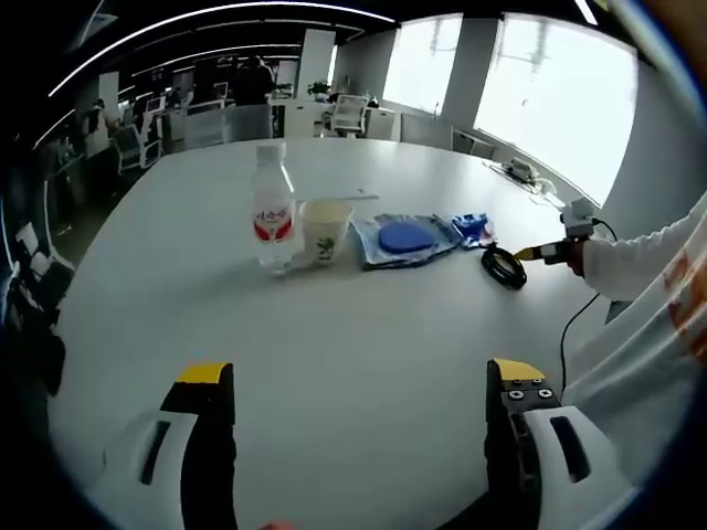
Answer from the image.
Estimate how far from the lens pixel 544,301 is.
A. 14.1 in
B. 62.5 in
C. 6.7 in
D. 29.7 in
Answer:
A. 14.1 in
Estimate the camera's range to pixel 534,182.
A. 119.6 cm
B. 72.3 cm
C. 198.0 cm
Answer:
A. 119.6 cm
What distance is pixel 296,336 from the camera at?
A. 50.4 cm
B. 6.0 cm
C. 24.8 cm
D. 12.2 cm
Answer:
C. 24.8 cm
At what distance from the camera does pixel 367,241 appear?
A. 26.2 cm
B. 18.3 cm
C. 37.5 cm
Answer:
C. 37.5 cm
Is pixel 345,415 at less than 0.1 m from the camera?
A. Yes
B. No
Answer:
B. No
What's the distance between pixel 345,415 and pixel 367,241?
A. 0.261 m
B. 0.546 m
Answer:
A. 0.261 m
